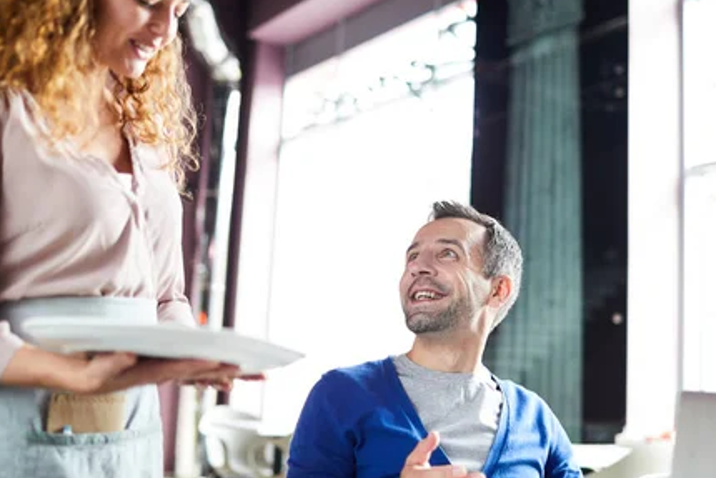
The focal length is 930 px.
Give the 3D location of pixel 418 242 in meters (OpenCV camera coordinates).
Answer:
(0.14, 0.01, 2.16)

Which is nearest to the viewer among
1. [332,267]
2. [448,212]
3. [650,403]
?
[448,212]

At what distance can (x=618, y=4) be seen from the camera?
18.7ft

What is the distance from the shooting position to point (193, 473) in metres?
8.47

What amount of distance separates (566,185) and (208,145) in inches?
171

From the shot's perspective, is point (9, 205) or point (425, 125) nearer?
point (9, 205)

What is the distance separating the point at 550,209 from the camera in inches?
230

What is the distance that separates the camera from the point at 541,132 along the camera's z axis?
598 cm

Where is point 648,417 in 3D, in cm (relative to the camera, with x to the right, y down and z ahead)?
(172, 105, 545)

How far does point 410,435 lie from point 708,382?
436 cm

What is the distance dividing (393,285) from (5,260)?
6.44m

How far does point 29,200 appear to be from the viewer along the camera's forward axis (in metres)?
1.10

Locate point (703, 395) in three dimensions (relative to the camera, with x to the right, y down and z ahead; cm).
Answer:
(45, 20, 119)

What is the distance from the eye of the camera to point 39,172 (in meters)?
1.11

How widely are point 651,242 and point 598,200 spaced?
409 mm

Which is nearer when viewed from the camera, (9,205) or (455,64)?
(9,205)

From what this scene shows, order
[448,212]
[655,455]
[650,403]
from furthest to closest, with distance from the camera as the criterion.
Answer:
[650,403], [655,455], [448,212]

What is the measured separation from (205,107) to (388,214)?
8.24ft

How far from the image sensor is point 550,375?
567 centimetres

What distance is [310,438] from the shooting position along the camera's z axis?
174 centimetres

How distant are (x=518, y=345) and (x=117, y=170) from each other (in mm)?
4838

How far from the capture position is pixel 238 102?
9185mm

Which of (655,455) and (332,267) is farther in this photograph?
(332,267)
